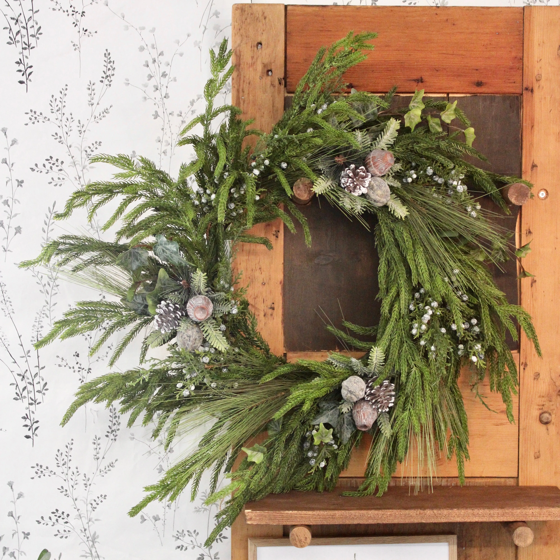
the depth at the ivy leaf near (159,290) in m? A rough figure will do. Tell me briefly.

Depth: 0.84 meters.

How far into the scene is the evergreen wreath near (217,311), counting from the camera in m? A rough figure will do. Tell me briefly.

Estimated at 0.85 meters.

depth from camera for the dark stained wood panel near (355,252)
(in m) A rough figure will do. Tell me briefly.

The camera is 0.96 meters from the dark stained wood panel near (355,252).

the depth at the frosted pine cone near (380,395) in m? A rough figure will do. Tell me briefly.

Roughly 0.86 meters from the viewpoint.

At what distance from the camera does the horizontal wood beam near (400,54) appear in m? A rough figure will do. Tell me briefly.

Looks like 0.96 meters.

Work out how far the spot at (183,319) is from the camera's viewpoint. (in m) A rough figure will do. Tell me briefly.

0.83 meters or so.

distance from camera to the spot at (4,323) in m? A rough figure will do. Tell me briefly.

It's 1.06 meters away.

Report the depth value at the spot at (535,253). (in m) A rough figure will do. Tell me briefly.

I'd say 0.96 meters.

